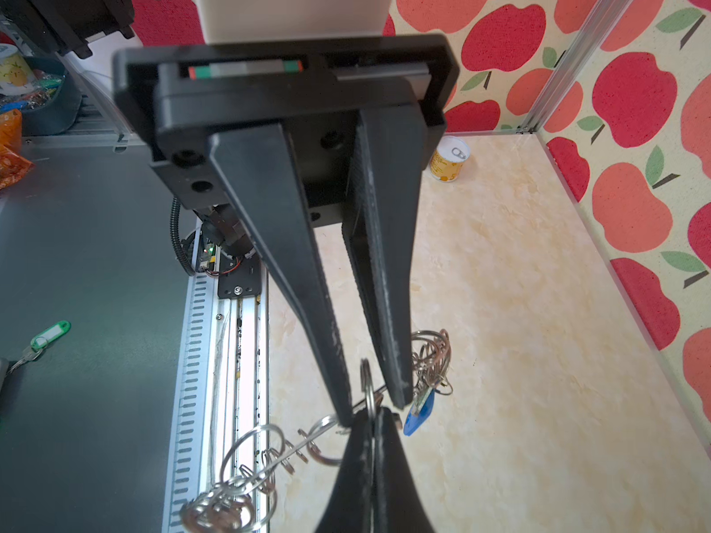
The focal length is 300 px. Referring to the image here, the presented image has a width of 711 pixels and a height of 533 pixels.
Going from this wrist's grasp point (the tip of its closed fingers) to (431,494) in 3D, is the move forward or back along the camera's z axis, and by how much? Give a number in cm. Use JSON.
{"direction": "forward", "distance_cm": 34.1}

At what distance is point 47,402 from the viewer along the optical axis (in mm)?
460

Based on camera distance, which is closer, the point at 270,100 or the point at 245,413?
the point at 270,100

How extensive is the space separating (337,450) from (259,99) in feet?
1.566

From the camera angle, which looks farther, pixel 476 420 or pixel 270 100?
pixel 476 420

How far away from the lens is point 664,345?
1.833 ft

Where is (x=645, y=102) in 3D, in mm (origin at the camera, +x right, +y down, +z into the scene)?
(568, -301, 538)

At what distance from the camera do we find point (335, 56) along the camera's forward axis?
0.088 metres

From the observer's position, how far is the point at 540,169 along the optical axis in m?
0.719

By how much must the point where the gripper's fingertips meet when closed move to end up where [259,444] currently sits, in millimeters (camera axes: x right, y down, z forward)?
(-142, 195, 357)

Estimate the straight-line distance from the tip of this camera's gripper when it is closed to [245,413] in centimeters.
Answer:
43.9

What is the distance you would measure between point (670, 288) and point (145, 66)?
0.806 meters

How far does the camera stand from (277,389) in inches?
19.03

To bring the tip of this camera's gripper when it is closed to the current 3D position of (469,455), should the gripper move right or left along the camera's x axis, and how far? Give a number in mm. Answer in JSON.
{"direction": "right", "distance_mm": 171}

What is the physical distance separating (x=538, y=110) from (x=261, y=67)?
3.073 feet

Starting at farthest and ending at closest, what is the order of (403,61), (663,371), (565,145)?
(565,145)
(663,371)
(403,61)

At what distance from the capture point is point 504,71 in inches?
26.64

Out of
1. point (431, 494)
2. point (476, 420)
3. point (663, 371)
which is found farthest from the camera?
point (663, 371)

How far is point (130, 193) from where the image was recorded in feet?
2.004

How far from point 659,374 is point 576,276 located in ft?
0.686

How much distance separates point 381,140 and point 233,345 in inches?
19.50

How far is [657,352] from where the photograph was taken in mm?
557

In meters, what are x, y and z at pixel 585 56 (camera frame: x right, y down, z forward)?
(0.529, -0.452, 0.635)

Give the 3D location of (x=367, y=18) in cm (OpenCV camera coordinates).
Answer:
(0.4, -7.9, 9.8)

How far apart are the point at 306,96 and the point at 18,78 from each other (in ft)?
2.940

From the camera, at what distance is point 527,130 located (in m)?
0.808

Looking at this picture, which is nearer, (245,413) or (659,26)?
(245,413)
